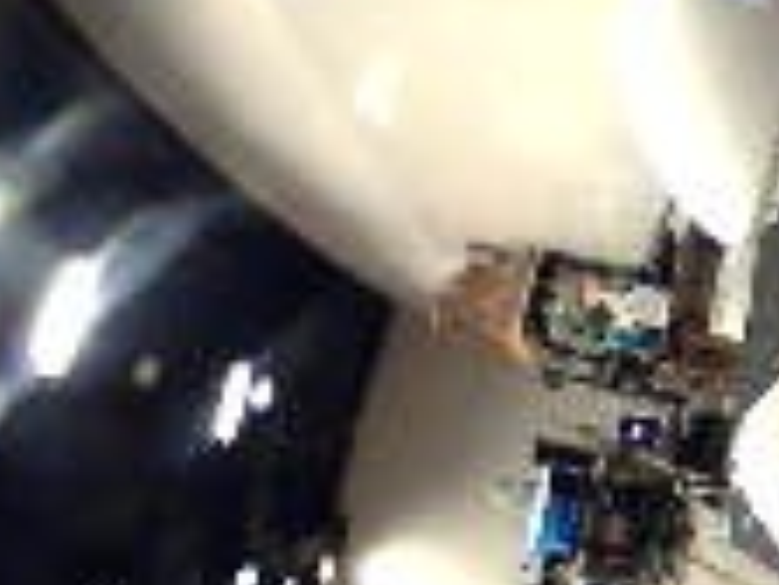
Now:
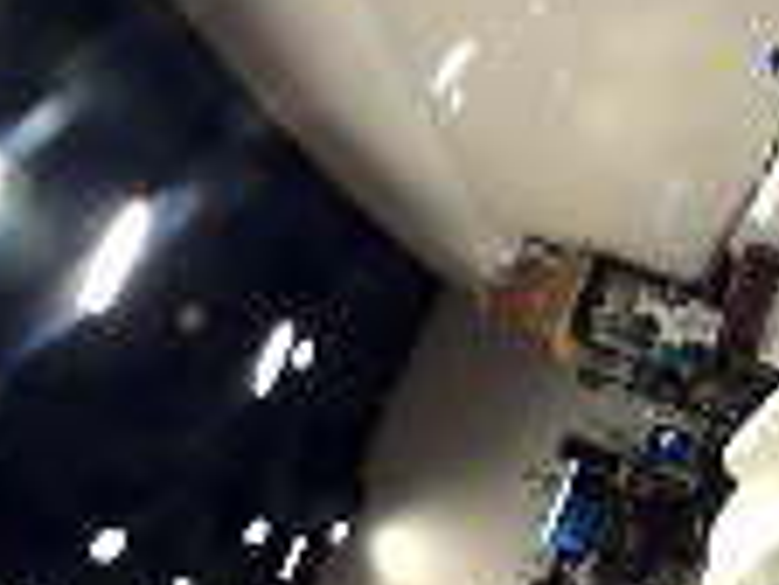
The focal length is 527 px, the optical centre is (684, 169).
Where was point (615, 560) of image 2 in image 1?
[604, 555]
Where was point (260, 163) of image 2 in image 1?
[199, 207]
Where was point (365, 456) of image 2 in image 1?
[340, 489]
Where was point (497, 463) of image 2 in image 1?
[471, 475]
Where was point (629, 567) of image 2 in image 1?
[619, 560]
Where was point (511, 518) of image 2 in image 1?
[494, 531]
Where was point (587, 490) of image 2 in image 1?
[566, 490]
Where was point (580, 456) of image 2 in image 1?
[553, 457]
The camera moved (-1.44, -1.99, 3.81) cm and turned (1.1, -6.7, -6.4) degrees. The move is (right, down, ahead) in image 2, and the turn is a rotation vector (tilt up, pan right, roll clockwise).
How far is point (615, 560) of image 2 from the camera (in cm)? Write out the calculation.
In image 1: (604, 555)
Lens distortion: too large to triangulate
Depth ~ 411.5 cm
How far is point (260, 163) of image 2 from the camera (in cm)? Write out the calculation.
In image 1: (199, 207)
Lens distortion: too large to triangulate
Depth ~ 333.6 cm
